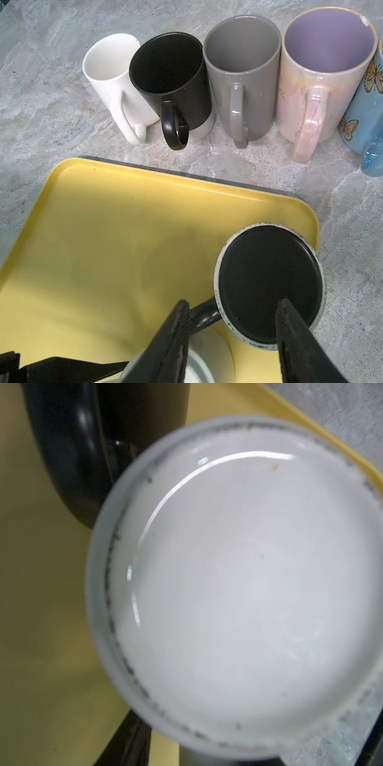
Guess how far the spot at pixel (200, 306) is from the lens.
Approximately 17.1 cm.

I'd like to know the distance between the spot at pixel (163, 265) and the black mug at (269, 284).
Approximately 15.6 cm.

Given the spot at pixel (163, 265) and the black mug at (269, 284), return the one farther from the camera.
The spot at pixel (163, 265).

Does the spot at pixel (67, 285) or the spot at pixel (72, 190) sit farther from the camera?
The spot at pixel (72, 190).

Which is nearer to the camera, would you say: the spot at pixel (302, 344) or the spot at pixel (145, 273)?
The spot at pixel (302, 344).

